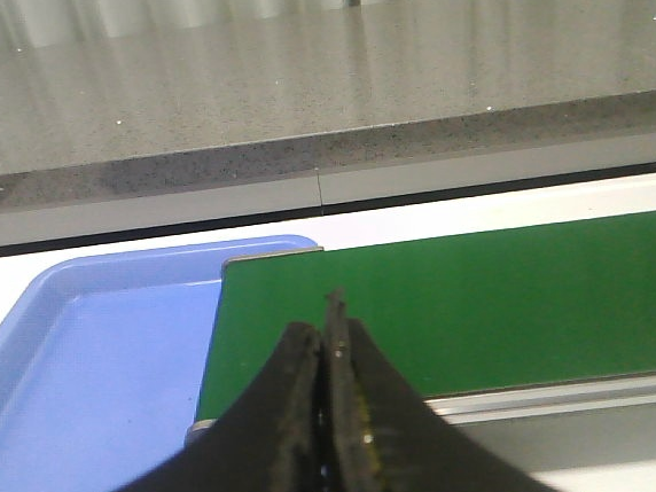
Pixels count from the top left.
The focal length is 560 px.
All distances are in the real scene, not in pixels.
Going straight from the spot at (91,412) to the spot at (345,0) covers 0.919 meters.
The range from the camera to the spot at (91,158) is 0.568 meters.
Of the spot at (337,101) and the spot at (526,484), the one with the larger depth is the spot at (337,101).
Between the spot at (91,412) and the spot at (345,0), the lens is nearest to the spot at (91,412).
